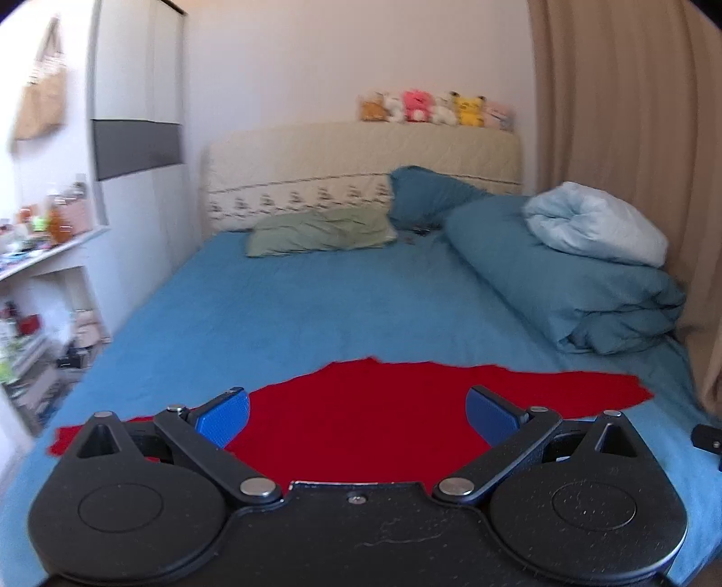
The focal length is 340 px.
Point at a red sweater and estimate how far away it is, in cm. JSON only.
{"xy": [362, 419], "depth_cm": 55.2}
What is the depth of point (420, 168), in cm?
160.0
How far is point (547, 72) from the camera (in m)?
1.002
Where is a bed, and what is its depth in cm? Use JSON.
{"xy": [316, 308], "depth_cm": 95.5}
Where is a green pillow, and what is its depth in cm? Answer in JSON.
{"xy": [320, 230], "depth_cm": 142.0}
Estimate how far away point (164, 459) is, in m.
0.084
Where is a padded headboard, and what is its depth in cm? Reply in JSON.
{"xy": [362, 167], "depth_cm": 160.0}
